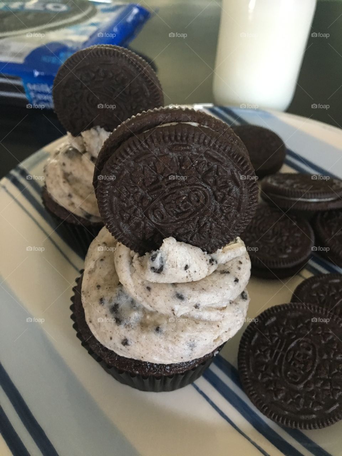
What is the depth value of the cookies and cream frosting at (165,298)? Roughly is fine. Answer in a sentence.
Answer:
From the viewpoint of this photo, the cookies and cream frosting at (165,298) is 152 mm away.
How far away from the viewer does the brown paper cupcake liner at (134,376) sit? Roughly is fine. Answer in a sentence.
Answer:
The brown paper cupcake liner at (134,376) lies at roughly 164 mm from the camera.
Measure how far the cookies and cream frosting at (165,298) and the chocolate cupcake at (167,249) are from each other. Roughly is fine. Answer in a sentence.
Answer:
The distance from the cookies and cream frosting at (165,298) to the chocolate cupcake at (167,249) is 15 mm.
So is the chocolate cupcake at (167,249) further from the camera than 66 mm, would you say? True or false?
Answer:
true
How much further away from here is point (10,302) than point (128,292)? Roughly is fine. Answer in a sentence.
Answer:
Point (10,302) is farther from the camera than point (128,292) by 29 mm.
whether point (177,194) is farther from the viewer than point (68,201)
True or false?
Answer:
false
